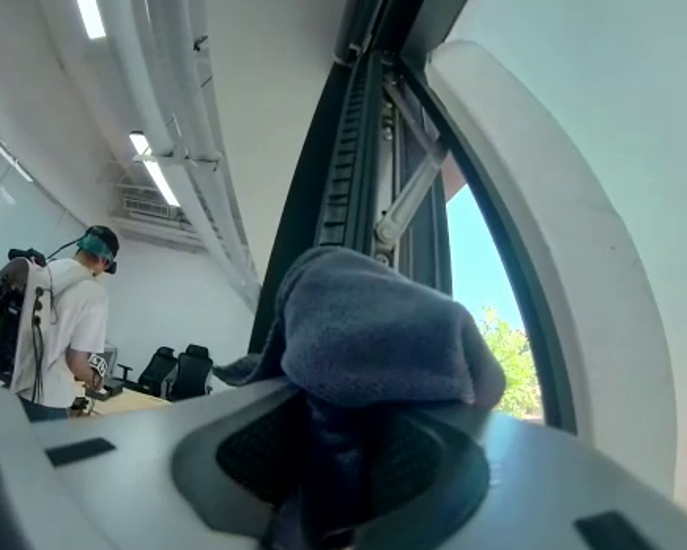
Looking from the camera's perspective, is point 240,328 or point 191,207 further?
point 240,328

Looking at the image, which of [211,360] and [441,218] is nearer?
[441,218]

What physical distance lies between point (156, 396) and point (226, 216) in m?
2.600

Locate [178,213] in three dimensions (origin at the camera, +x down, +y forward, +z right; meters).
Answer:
(-0.908, 3.123, -2.513)

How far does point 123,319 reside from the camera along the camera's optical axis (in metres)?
2.853

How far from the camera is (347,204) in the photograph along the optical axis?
6.19 inches

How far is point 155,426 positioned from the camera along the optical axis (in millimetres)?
47

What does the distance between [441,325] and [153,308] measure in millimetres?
4215

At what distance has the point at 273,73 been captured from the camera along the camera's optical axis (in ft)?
1.197

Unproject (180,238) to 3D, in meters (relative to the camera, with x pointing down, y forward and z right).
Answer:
(-0.536, 3.245, -2.538)

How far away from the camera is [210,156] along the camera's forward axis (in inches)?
33.85

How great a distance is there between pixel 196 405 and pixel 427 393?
0.251 ft

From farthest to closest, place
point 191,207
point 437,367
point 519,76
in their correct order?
point 191,207 > point 519,76 > point 437,367

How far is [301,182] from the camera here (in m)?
0.191

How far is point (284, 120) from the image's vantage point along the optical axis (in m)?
0.471

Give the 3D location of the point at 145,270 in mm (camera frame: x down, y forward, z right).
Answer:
(-34, 3218, -3215)

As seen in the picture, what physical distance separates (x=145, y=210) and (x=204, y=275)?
135.2 centimetres

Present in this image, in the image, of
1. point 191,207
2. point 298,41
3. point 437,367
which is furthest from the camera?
point 191,207

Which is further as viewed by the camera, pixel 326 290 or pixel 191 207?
pixel 191 207

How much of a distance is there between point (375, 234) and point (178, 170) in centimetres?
122.6

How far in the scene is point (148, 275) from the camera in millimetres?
3207

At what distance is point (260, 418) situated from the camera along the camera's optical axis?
6.6 cm

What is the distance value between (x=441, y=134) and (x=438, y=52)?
0.135 metres
